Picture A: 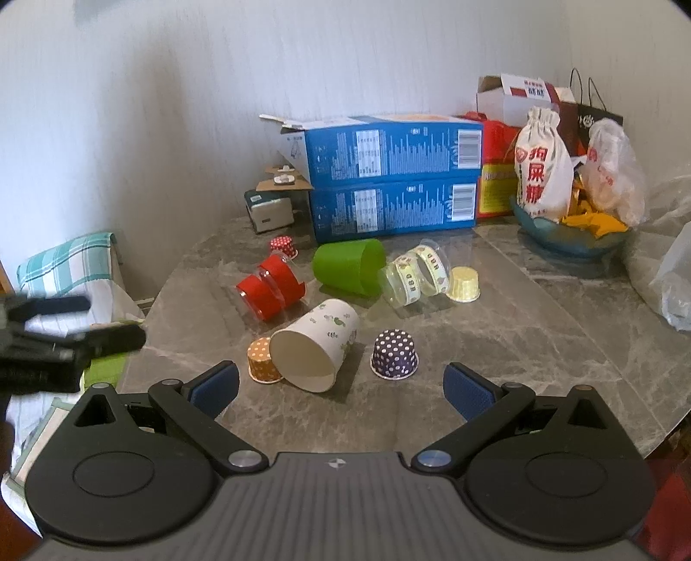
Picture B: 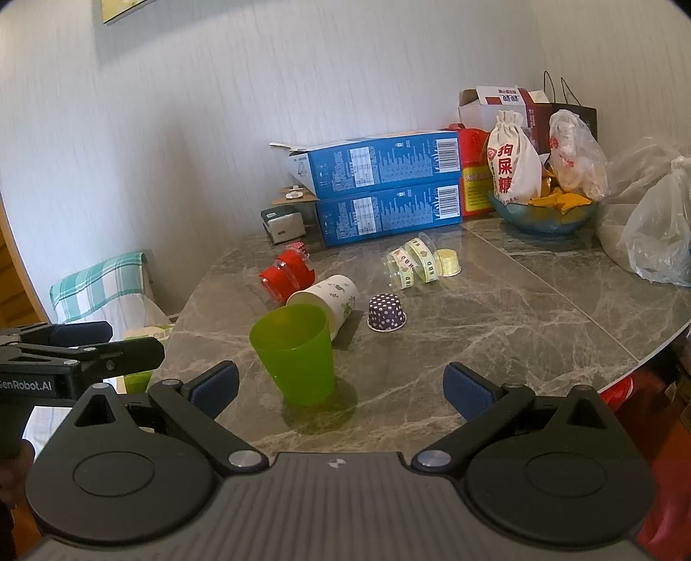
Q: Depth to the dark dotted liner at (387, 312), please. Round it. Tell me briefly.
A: Somewhere near 38 centimeters.
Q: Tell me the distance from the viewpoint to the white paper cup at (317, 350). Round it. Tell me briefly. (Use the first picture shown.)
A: Maybe 27 centimeters.
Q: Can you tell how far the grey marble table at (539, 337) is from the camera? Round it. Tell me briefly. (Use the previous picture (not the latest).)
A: About 32 centimeters from the camera.
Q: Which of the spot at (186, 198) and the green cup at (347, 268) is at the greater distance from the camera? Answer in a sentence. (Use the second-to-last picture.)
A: The spot at (186, 198) sits farther back.
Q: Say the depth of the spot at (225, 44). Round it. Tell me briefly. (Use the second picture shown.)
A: 65 centimeters or so.
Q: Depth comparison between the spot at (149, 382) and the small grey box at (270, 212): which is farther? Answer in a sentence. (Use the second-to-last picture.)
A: That's the small grey box at (270, 212).
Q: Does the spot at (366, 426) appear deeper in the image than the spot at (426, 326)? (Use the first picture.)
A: No
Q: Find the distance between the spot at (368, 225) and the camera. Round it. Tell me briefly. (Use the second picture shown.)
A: Somewhere near 65 centimeters.
